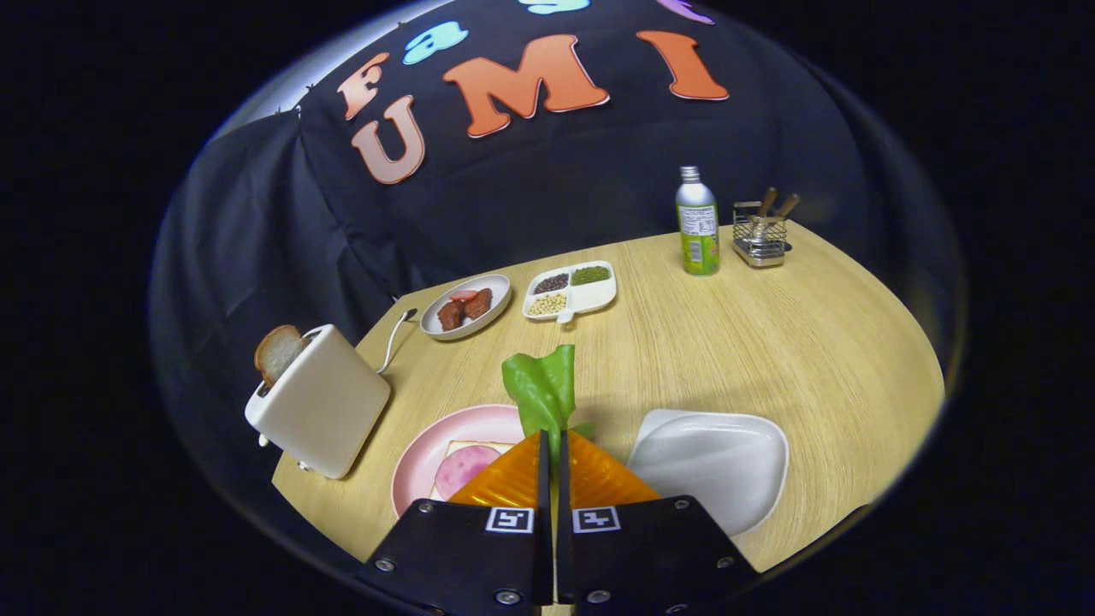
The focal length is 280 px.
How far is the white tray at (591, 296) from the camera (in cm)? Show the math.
Actual size ≈ 15.9 cm
Edges: (522, 305), (616, 280)
Size in pixels = √((616 - 522)² + (305 - 280)²) = 97 px
Depth = focal length · actual size / size in pixels = 280 · 15.9 / 97 = 45.9 cm
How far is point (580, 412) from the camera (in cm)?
27.6
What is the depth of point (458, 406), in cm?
33.3
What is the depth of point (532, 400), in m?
0.15
